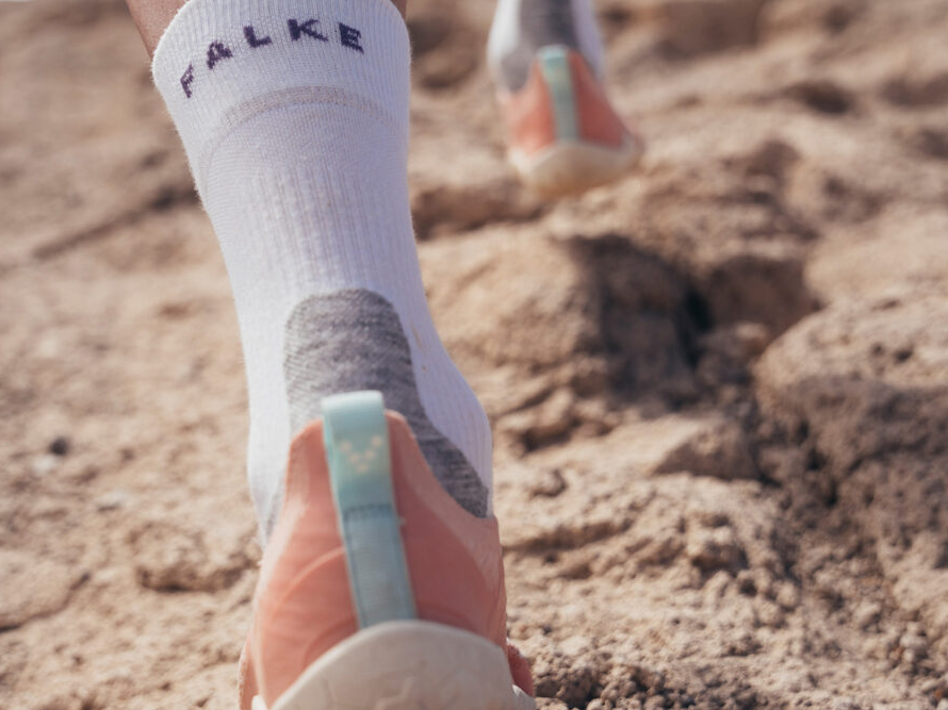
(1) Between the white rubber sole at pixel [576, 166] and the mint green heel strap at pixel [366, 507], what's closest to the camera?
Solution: the mint green heel strap
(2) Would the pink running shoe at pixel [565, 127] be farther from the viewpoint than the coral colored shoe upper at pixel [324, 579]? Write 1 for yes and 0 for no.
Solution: 1
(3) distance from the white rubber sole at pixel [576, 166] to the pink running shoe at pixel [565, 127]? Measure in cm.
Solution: 2.4 cm
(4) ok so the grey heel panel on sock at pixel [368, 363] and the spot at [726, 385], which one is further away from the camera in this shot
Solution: the spot at [726, 385]
